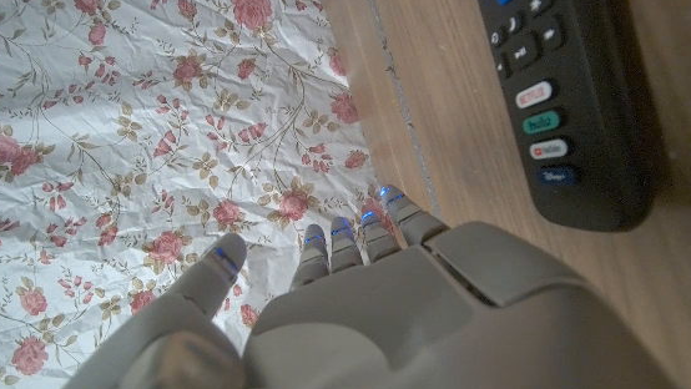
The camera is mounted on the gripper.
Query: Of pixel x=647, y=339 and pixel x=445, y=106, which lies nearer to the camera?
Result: pixel x=647, y=339
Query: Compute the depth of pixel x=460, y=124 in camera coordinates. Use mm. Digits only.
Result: 198
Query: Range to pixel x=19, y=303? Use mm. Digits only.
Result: 489
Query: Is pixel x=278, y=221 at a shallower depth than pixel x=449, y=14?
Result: no
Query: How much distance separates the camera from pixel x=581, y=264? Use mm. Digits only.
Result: 133
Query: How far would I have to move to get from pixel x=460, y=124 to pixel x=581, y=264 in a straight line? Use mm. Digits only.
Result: 103
